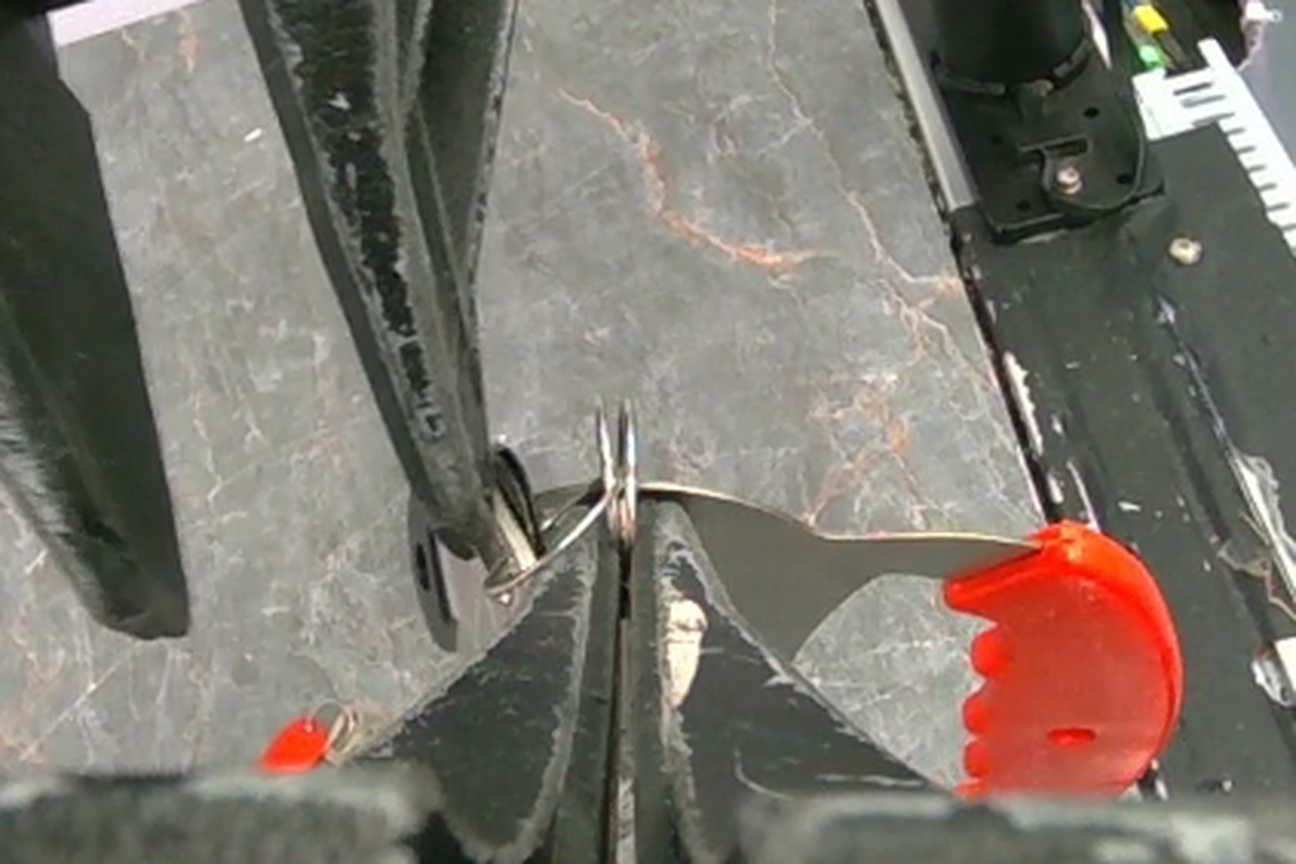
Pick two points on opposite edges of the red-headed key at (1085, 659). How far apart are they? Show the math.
True span ~ 2.4 cm
Edge pixels: (979, 670), (1177, 651)
Span in pixels = sqrt((1177 - 979)**2 + (670 - 651)**2) = 199 px
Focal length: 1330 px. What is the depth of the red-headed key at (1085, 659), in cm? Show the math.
Distance = focal length * true span / span in pixels = 1330 * 2.4 / 199 = 16.0 cm
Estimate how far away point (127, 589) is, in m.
0.122
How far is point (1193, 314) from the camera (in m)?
0.481
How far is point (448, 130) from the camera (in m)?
0.145
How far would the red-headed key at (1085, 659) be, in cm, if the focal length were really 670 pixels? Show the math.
Distance = focal length * true span / span in pixels = 670 * 2.4 / 199 = 8.1 cm
